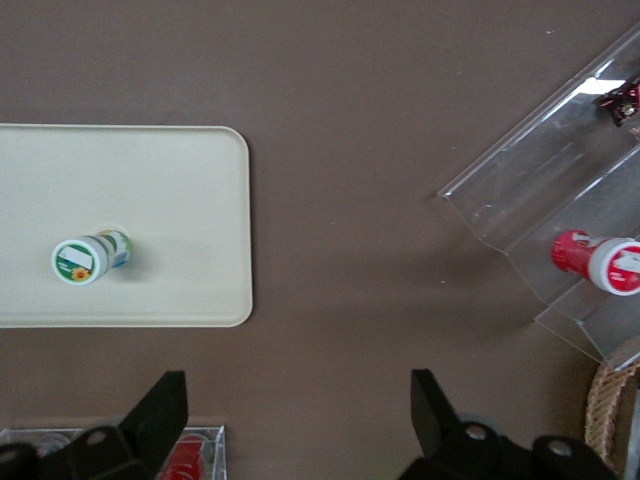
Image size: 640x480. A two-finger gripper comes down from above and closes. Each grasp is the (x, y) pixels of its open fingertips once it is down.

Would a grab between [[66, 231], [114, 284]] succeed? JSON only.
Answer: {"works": true}

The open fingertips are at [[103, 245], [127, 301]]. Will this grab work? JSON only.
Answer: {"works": false, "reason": "finger_hits_object"}

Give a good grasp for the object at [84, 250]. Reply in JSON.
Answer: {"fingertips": [[76, 228], [104, 284]]}

